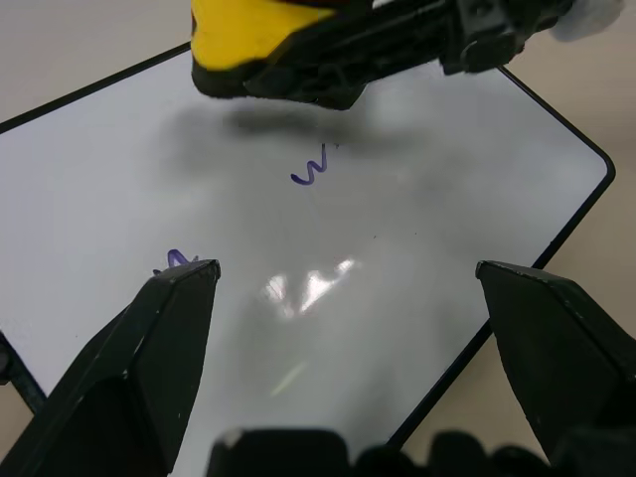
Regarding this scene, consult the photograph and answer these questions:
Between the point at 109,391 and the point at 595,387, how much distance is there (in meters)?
0.08

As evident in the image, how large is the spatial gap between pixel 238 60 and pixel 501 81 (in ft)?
0.61

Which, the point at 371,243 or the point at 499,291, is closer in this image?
the point at 499,291

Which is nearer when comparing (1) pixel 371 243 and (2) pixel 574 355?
(2) pixel 574 355

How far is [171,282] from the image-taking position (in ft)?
0.25

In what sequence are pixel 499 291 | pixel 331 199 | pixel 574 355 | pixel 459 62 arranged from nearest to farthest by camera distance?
pixel 574 355 → pixel 499 291 → pixel 459 62 → pixel 331 199

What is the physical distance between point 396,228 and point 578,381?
4.86 inches

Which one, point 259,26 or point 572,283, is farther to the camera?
point 259,26

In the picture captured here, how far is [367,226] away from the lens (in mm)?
185

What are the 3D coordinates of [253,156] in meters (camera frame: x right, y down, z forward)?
(-0.031, -0.040, 0.188)

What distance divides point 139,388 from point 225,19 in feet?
0.41

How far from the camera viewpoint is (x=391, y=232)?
0.611ft

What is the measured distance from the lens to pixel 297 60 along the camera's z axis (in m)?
0.13

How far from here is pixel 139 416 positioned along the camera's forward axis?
6.3 centimetres

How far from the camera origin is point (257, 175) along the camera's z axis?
0.605ft

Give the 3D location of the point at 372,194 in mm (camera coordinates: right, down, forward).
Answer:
(27, -23, 193)

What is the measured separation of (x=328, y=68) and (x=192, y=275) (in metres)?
0.09

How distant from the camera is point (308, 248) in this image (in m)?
0.17

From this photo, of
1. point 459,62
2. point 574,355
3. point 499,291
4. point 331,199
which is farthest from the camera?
point 331,199

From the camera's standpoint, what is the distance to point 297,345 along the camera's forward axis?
155 mm

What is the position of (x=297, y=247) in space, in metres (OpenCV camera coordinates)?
(-0.009, 0.003, 0.174)

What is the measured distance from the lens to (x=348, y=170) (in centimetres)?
19.6

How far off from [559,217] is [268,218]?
0.16 metres
